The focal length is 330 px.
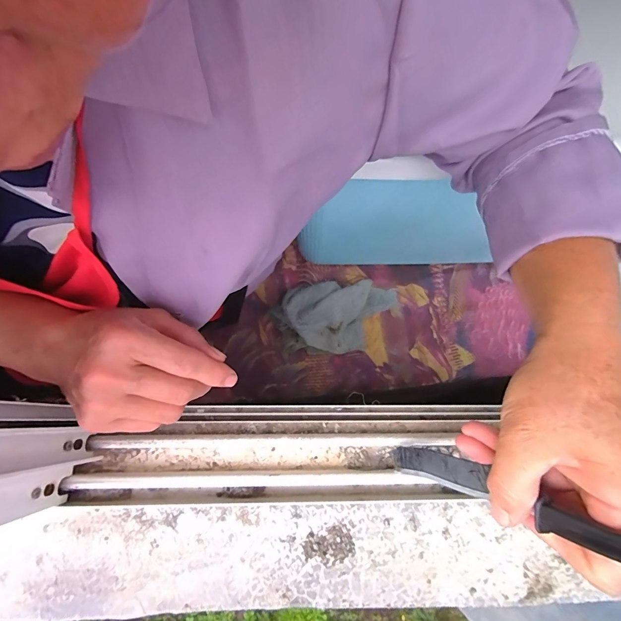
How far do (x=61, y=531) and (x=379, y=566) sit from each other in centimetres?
26.5

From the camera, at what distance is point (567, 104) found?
226 mm

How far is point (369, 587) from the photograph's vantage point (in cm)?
28.0

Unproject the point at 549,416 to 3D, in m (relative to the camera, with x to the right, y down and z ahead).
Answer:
(0.118, 0.052, 0.164)

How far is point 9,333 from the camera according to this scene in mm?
231

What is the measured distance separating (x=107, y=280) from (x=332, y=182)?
0.572ft

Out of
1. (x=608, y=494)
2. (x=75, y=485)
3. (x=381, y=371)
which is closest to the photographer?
(x=608, y=494)

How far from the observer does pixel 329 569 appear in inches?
11.07

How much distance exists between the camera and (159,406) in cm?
21.8

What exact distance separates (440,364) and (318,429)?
0.39m

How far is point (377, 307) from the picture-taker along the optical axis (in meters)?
0.64

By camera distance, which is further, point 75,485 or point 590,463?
point 75,485

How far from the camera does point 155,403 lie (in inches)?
8.51

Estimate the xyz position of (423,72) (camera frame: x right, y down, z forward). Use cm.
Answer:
(6.2, -13.2, 18.5)

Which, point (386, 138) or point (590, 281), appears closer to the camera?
point (590, 281)

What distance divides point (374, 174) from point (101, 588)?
437 mm

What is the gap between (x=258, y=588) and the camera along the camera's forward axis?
276 millimetres

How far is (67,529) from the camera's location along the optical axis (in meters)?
0.27

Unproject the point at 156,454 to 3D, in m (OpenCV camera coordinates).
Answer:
(-0.135, 0.126, 0.292)

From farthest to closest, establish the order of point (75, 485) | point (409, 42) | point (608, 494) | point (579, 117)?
point (75, 485)
point (579, 117)
point (409, 42)
point (608, 494)

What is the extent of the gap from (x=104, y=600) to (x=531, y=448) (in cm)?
33.5

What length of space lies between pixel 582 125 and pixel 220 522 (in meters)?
0.40
